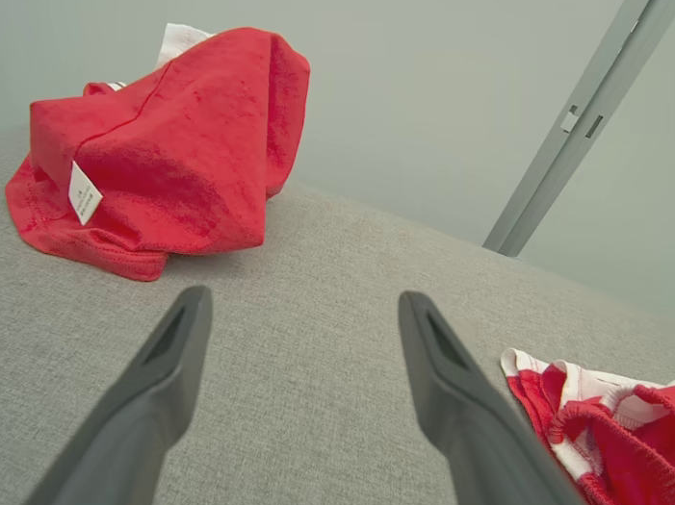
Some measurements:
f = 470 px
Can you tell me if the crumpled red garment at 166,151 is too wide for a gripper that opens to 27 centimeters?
no

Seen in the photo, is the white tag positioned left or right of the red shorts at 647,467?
left

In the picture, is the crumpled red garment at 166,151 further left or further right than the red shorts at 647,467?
left

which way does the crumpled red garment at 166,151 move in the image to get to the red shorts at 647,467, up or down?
down

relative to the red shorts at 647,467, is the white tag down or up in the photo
up

